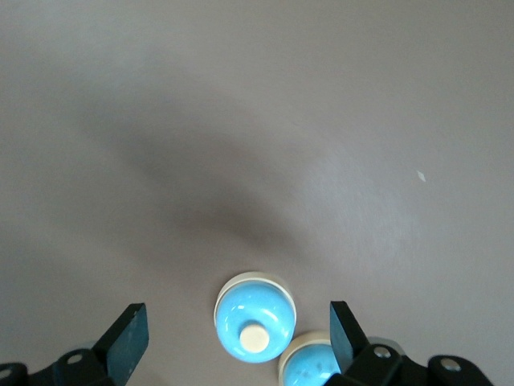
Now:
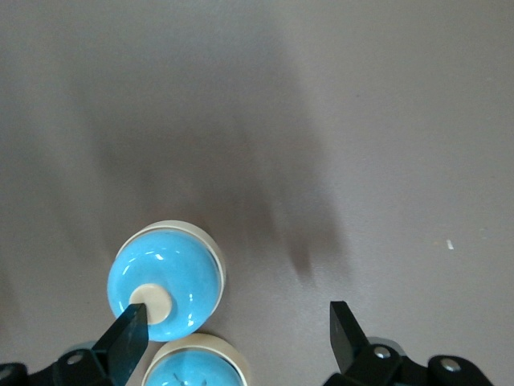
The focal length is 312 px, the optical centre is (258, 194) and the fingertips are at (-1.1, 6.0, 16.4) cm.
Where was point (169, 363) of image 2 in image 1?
[290, 366]
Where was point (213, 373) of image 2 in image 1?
[320, 357]
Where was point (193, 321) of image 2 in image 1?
[287, 332]
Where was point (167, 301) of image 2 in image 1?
[264, 330]
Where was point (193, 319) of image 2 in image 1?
[286, 331]
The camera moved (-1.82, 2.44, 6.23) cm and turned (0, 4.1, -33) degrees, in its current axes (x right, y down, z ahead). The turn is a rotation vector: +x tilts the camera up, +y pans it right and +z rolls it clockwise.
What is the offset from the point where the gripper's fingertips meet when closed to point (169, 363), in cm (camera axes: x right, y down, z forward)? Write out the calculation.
In image 1: (290, 366)
Lens distortion: small
Corrected for the turn = (290, 366) rotated by (0, -4.1, 33) degrees = (169, 350)
Disparity in y = 350 - 363 = -13 px
Pixels from centre = 350 - 194 = 156 px
Depth = (focal length · move down - pixels from centre · move ahead) / disparity = (312 · 2.44 - 156 · 6.23) / (-13) = (761.28 - 971.88) / (-13) = -210.6 / (-13) = 16.2 cm
Right of the camera = (x - centre x) · depth / focal length = (169 - 258) · 16.2 / 312 = -4.6 cm
Down from the camera = (y - centre y) · depth / focal length = (363 - 194) · 16.2 / 312 = 8.8 cm
Offset = (right, down, depth) - fingertips = (-4.6, 8.8, 16.2) - (-1.1, 6.0, 16.4) = (-3.5, 2.8, -0.2) cm
Between the fingers? no
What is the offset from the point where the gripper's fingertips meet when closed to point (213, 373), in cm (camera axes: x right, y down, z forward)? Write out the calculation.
In image 1: (320, 357)
Lens distortion: small
Corrected for the turn = (320, 357) rotated by (0, -4.1, 33) degrees = (200, 358)
Disparity in y = 358 - 373 = -15 px
Pixels from centre = 358 - 194 = 164 px
Depth = (focal length · move down - pixels from centre · move ahead) / disparity = (312 · 2.44 - 164 · 6.23) / (-15) = (761.28 - 1021.72) / (-15) = -260.44 / (-15) = 17.4 cm
Right of the camera = (x - centre x) · depth / focal length = (213 - 258) · 17.4 / 312 = -2.5 cm
Down from the camera = (y - centre y) · depth / focal length = (373 - 194) · 17.4 / 312 = 10.0 cm
Offset = (right, down, depth) - fingertips = (-2.5, 10.0, 17.4) - (-1.1, 6.0, 16.4) = (-1.4, 4.0, 1.0) cm
Between the fingers? no
